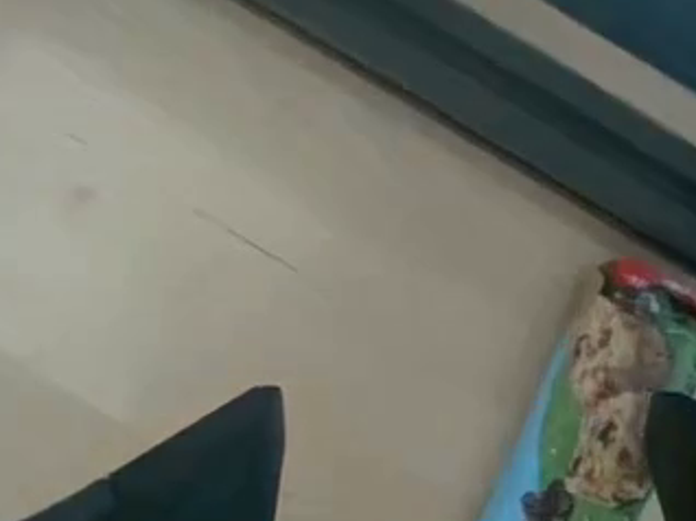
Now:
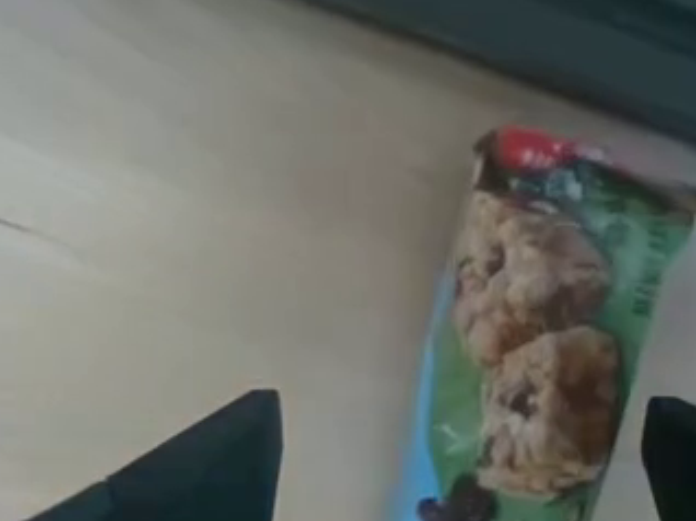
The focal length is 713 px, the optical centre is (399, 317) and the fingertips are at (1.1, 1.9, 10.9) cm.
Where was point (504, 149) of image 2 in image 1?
[620, 272]
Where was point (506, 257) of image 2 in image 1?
[611, 338]
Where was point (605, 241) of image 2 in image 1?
[671, 342]
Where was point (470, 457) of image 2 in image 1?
[563, 467]
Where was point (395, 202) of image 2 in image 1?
[533, 292]
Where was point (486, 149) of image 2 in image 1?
[606, 271]
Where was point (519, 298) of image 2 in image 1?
[615, 366]
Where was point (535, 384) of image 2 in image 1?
[615, 423]
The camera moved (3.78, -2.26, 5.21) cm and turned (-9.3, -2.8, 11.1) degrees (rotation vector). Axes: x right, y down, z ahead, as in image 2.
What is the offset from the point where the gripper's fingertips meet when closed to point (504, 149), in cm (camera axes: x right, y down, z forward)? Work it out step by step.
Match in image 1: (620, 272)
Lens distortion: small
With the camera's turn undone = (620, 272) rotated by (9.3, 2.8, -11.1) degrees = (641, 105)
Disparity in x = 641 - 504 = 137 px
Pixels from centre = 641 - 399 = 242 px
Depth = (focal length * move right - pixels from centre * move ahead) / disparity = (713 * 3.78 - 242 * 5.21) / 137 = (2695.14 - 1260.82) / 137 = 1434.32 / 137 = 10.5 cm
Right of the camera = (x - centre x) * depth / focal length = (504 - 399) * 10.5 / 713 = 1.5 cm
Down from the camera = (y - centre y) * depth / focal length = (149 - 317) * 10.5 / 713 = -2.5 cm
Offset = (right, down, depth) - fingertips = (1.5, -2.5, 10.5) - (1.1, 1.9, 10.9) = (0.4, -4.4, -0.4) cm
Would the fingertips close on that exact spot? no
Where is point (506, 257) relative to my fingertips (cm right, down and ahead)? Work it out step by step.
Match in image 1: (611, 338)
Lens distortion: small
With the camera's turn undone = (611, 338) rotated by (9.3, 2.8, -11.1) degrees = (641, 176)
Disparity in x = 641 - 506 = 135 px
Pixels from centre = 641 - 399 = 242 px
Depth = (focal length * move right - pixels from centre * move ahead) / disparity = (713 * 3.78 - 242 * 5.21) / 135 = (2695.14 - 1260.82) / 135 = 1434.32 / 135 = 10.6 cm
Right of the camera = (x - centre x) * depth / focal length = (506 - 399) * 10.6 / 713 = 1.6 cm
Down from the camera = (y - centre y) * depth / focal length = (257 - 317) * 10.6 / 713 = -0.9 cm
Offset = (right, down, depth) - fingertips = (1.6, -0.9, 10.6) - (1.1, 1.9, 10.9) = (0.5, -2.8, -0.3) cm
Would the fingertips close on that exact spot? no
